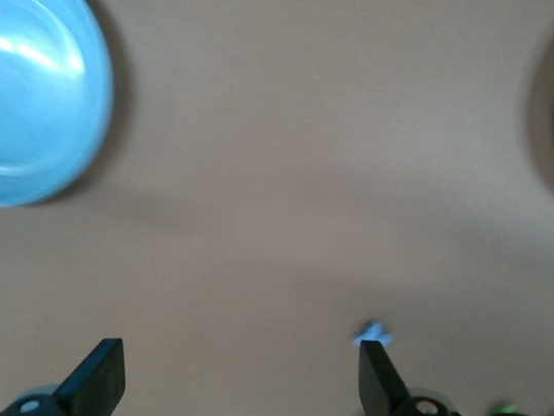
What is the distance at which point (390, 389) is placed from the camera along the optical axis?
0.116 meters

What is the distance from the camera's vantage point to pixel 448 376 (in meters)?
0.376

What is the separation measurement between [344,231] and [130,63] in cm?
22.1

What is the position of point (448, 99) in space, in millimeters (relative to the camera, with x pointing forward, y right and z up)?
(324, 137, 87)

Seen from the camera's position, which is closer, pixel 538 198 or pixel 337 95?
pixel 337 95

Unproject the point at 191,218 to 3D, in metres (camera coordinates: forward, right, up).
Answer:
(0.339, -0.073, -0.009)

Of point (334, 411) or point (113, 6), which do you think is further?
point (334, 411)

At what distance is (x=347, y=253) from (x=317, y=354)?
0.101m

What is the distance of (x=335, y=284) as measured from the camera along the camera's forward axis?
0.354 m

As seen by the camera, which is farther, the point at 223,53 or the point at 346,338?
the point at 346,338

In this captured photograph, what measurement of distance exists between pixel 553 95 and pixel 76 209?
40.3 cm

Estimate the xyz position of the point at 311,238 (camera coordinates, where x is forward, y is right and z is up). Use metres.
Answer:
(0.345, 0.029, -0.027)

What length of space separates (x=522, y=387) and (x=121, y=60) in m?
0.461

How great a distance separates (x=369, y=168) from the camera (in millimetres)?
334

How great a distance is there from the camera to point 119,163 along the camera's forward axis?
1.075 ft

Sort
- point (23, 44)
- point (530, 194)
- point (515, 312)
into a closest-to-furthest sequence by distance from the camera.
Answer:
point (23, 44), point (530, 194), point (515, 312)

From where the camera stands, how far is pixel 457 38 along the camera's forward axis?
12.39 inches

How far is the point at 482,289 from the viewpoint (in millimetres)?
358

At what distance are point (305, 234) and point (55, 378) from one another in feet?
0.895

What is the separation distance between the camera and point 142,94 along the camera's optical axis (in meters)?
0.317

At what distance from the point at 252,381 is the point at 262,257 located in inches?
4.83

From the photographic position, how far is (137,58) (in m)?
0.311

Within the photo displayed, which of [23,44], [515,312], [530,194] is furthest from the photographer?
[515,312]
